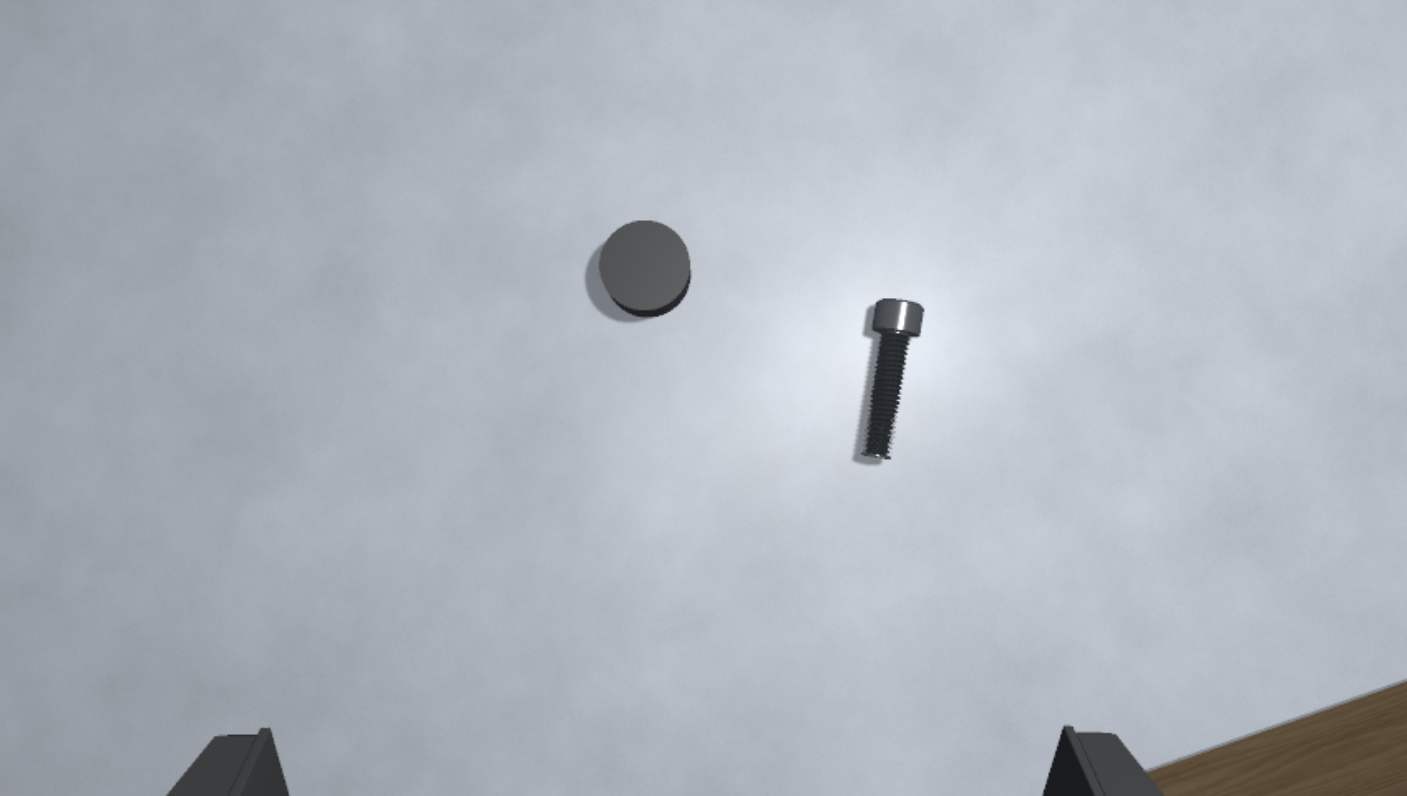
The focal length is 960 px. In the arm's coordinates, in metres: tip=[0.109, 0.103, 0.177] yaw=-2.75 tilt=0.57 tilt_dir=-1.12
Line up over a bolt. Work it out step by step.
Bolt: at (890, 368)
Spot straight below the gripper: (694, 539)
Error right in the image: about 0.074 m
Error up in the image: about 0.067 m
Image right, in the arm's axes = (cos(yaw), sin(yaw)) = (cos(-2.75), sin(-2.75)) = (-0.924, -0.382)
Image up, in the arm's axes = (-sin(yaw), cos(yaw)) = (0.382, -0.924)
Move = error right * image right + error up * image up = 0.074 * (-0.924, -0.382) + 0.067 * (0.382, -0.924) = (-0.043, -0.090) m
New position = tip + move = (0.109, 0.103) + (-0.043, -0.090) = (0.066, 0.013) m
Distance to move = sqrt((-0.043)^2 + (-0.090)^2) = 0.100 m
Lined up already (within 0.02 m)? 0.100 >= 0.02, so no
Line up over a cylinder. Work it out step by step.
Cylinder: at (646, 269)
Spot straight below the gripper: (694, 539)
Error right in the image: about -0.019 m
Error up in the image: about 0.102 m
Image right, in the arm's axes = (cos(yaw), sin(yaw)) = (cos(-2.75), sin(-2.75)) = (-0.924, -0.382)
Image up, in the arm's axes = (-sin(yaw), cos(yaw)) = (0.382, -0.924)
Move = error right * image right + error up * image up = -0.019 * (-0.924, -0.382) + 0.102 * (0.382, -0.924) = (0.057, -0.087) m
New position = tip + move = (0.109, 0.103) + (0.057, -0.087) = (0.166, 0.016) m
Distance to move = sqrt(0.057^2 + (-0.087)^2) = 0.104 m
Lined up already (within 0.02 m)? 0.104 >= 0.02, so no
